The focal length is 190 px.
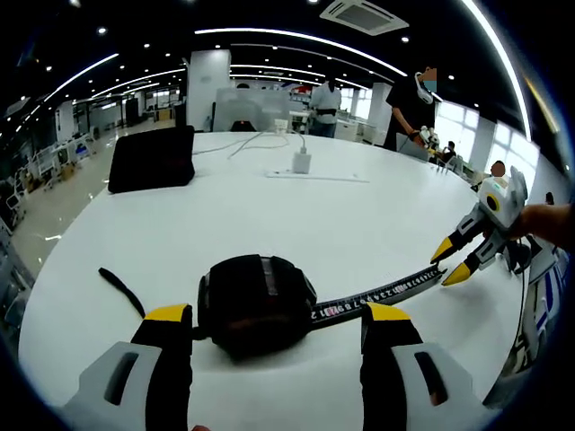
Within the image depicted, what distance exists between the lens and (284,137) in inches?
33.73

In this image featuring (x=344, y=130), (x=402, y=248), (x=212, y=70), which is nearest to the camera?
(x=402, y=248)

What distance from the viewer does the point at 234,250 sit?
0.242 metres

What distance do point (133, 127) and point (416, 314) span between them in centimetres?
577.9

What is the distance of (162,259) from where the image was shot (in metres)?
0.209

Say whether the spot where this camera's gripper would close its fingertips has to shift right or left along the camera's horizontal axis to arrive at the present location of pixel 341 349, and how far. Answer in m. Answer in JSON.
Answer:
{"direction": "right", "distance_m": 0.053}

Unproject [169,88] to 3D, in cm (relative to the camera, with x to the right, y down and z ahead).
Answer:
(-322.0, -371.3, 370.6)

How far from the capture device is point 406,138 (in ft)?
3.756

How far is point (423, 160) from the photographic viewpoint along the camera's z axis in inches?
47.92

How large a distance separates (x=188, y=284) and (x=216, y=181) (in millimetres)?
266

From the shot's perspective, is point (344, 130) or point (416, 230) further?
point (344, 130)

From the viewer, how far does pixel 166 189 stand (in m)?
0.353

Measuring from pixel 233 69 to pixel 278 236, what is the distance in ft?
22.294

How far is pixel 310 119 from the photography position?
291.8 cm

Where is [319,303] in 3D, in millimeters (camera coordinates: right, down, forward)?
(37, 85, 178)

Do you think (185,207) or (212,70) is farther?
(212,70)

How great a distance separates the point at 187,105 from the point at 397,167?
5095mm

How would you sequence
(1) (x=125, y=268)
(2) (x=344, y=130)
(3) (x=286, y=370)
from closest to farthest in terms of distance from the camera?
1. (3) (x=286, y=370)
2. (1) (x=125, y=268)
3. (2) (x=344, y=130)

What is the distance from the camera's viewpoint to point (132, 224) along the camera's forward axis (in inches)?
9.88

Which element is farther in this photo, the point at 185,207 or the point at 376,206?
the point at 376,206

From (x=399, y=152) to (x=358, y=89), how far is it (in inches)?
225.87

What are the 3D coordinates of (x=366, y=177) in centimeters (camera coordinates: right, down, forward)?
(25.5, -12.9, 53.5)

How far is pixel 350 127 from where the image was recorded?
3.244m

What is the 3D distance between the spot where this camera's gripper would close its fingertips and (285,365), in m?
0.072

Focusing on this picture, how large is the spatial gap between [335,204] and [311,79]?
662.9 centimetres

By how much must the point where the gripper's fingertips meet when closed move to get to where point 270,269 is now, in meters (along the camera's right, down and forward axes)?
(-0.011, -0.027, 0.001)

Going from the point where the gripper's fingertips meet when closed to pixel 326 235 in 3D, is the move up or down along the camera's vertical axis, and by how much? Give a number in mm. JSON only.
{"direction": "up", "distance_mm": 34}
